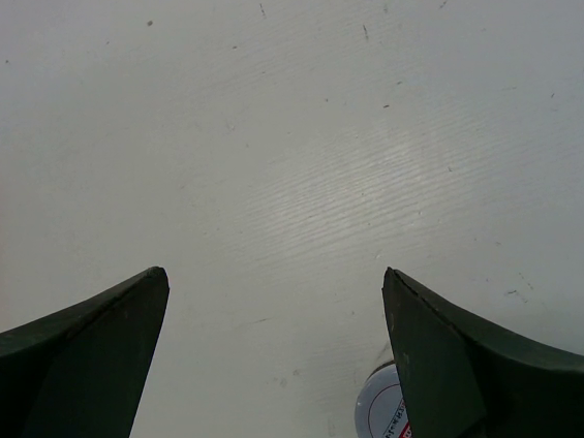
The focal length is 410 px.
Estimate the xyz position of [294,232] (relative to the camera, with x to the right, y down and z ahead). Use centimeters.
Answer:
(0.2, 1.2, 35.2)

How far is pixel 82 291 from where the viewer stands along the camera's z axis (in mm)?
421

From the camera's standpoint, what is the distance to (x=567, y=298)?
281 mm

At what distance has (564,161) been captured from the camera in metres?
0.290

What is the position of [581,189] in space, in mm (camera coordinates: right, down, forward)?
(205, -21, 285)

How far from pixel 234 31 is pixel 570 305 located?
365mm

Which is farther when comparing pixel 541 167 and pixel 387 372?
pixel 541 167

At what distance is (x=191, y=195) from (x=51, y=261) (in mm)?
189

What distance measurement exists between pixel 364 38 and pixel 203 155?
17.9 centimetres

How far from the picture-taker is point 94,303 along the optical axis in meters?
0.102

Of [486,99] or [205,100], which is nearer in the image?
[486,99]

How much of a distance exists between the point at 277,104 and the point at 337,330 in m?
0.205

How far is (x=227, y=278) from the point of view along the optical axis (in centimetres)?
36.8

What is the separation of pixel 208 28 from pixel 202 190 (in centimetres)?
16.2

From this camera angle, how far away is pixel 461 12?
32.5cm

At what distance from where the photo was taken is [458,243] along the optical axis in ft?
1.011

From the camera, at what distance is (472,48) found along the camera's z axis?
320mm

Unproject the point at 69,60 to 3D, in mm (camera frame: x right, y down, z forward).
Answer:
(-251, -179, 459)

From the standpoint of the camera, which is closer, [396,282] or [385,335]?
[396,282]

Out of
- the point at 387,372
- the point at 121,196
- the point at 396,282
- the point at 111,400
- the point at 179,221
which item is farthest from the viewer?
the point at 121,196

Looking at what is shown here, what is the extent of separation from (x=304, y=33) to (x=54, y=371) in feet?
1.171

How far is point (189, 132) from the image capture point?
0.397 m

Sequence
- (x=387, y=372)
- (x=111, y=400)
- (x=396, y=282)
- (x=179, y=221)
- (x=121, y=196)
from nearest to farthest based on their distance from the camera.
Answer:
(x=111, y=400) → (x=396, y=282) → (x=387, y=372) → (x=179, y=221) → (x=121, y=196)
